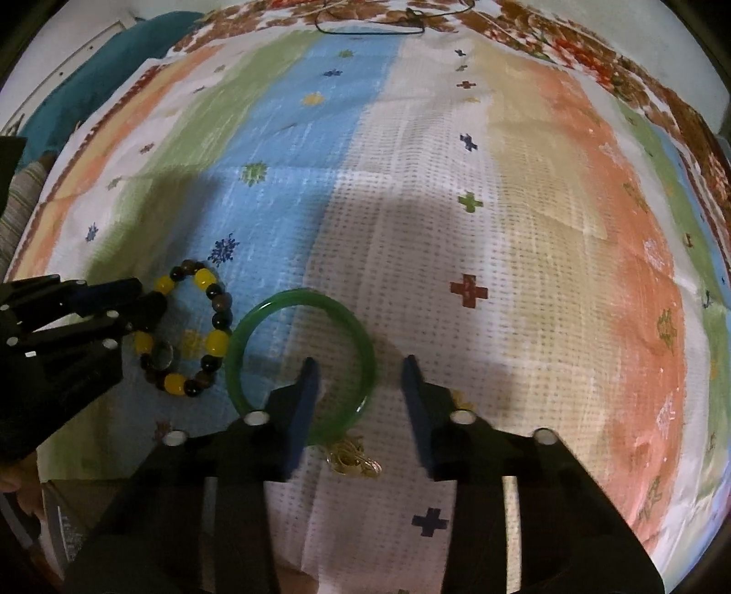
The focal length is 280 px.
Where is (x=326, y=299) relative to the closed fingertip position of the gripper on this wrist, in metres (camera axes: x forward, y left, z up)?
(0.005, 0.019, 0.036)

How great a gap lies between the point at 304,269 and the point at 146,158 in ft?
0.79

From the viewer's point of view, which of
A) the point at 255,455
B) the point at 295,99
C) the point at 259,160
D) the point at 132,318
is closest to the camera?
the point at 255,455

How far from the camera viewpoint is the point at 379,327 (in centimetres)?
13.0

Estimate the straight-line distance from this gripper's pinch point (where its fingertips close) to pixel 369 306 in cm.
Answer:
3.3

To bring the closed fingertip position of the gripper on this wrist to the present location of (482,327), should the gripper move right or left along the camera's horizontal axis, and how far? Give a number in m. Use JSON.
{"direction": "right", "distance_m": 0.055}

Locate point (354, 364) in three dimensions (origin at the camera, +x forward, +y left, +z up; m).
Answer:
(0.125, 0.005, -0.030)

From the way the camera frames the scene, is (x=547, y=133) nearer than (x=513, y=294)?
No

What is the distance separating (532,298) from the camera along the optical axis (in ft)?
0.43

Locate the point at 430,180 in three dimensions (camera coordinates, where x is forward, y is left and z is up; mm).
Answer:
(158, -40, 72)

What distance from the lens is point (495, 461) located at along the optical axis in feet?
0.19

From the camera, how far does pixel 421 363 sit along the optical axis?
0.403 feet

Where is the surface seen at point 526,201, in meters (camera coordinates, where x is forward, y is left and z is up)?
(0.153, -0.104, 0.063)

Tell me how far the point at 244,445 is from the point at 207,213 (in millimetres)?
157

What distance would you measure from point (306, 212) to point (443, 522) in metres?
0.18

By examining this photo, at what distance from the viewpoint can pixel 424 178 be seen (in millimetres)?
159

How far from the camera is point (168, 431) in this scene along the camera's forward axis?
0.376 feet

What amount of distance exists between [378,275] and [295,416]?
82 millimetres

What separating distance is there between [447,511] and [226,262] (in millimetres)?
174

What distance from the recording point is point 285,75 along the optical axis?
0.762 feet

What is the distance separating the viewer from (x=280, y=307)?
0.447 ft

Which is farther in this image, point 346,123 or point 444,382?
point 346,123

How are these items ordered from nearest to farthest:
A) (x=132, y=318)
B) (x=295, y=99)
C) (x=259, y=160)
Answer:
1. (x=132, y=318)
2. (x=259, y=160)
3. (x=295, y=99)

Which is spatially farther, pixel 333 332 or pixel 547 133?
pixel 547 133

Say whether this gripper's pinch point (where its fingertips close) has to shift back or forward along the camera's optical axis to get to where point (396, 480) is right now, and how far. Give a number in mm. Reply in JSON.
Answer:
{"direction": "back", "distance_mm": 25}

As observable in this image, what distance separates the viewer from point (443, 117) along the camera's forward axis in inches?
7.11
